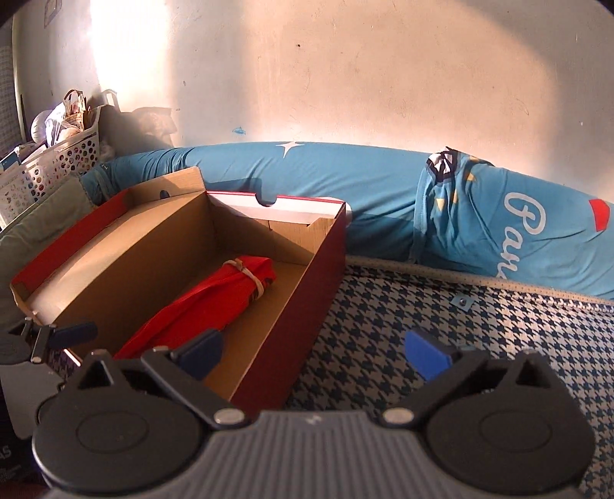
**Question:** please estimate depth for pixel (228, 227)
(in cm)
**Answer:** 45.5 centimetres.

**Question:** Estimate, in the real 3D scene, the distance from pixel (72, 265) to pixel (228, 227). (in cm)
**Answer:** 27.5 centimetres.

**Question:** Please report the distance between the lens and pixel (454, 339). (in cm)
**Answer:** 32.2 centimetres.

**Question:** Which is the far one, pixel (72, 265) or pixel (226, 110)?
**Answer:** Pixel (226, 110).

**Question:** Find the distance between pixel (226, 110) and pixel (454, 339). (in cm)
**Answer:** 55.7 centimetres.

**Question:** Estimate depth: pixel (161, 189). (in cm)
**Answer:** 47.2 centimetres.

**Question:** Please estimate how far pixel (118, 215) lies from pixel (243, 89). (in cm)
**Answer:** 35.4 centimetres.

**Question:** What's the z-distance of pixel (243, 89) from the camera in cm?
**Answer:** 45.3 centimetres.

